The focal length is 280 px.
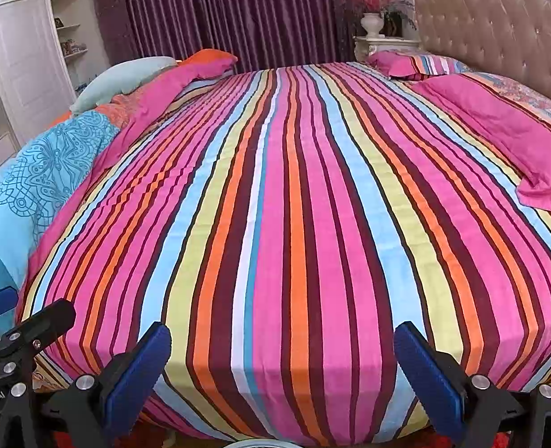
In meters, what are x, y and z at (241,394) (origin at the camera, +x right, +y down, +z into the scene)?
(-0.035, 0.167, 0.234)

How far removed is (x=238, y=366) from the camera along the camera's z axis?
22.8 cm

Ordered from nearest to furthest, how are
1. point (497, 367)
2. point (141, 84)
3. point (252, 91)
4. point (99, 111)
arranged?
point (497, 367), point (99, 111), point (141, 84), point (252, 91)

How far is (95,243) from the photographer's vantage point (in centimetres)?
40.1

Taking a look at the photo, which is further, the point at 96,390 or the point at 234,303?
the point at 234,303

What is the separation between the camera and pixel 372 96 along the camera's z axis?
29.31 inches

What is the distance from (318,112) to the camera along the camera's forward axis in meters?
0.65

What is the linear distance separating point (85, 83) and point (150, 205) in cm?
320.9

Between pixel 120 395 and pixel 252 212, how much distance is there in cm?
33.0

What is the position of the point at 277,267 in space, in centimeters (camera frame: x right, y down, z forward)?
(0.2, 4.7, 29.7)

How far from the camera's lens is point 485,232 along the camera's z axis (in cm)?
27.7

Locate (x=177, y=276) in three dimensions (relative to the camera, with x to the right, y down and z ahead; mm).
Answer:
(-118, 61, 310)

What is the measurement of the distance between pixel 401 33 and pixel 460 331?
2.42 metres

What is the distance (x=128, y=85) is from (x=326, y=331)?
1.01 metres

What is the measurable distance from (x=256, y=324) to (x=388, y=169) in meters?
0.31

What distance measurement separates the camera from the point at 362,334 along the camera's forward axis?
0.742ft

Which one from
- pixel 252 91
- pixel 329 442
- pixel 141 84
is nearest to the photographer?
pixel 329 442

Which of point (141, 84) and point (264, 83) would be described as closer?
point (141, 84)

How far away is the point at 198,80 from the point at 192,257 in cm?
100.4

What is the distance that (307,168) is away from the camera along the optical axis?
17.56 inches

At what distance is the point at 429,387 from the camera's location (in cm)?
6.9

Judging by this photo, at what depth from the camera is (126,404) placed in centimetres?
6.3

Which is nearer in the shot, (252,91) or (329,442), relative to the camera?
(329,442)
